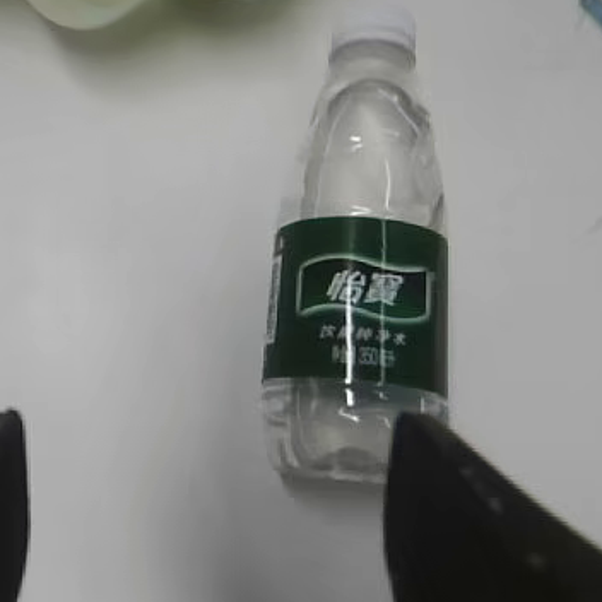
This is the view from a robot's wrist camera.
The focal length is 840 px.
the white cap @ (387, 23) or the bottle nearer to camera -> It looks like the bottle is nearer.
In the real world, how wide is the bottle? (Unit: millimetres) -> About 55 millimetres across.
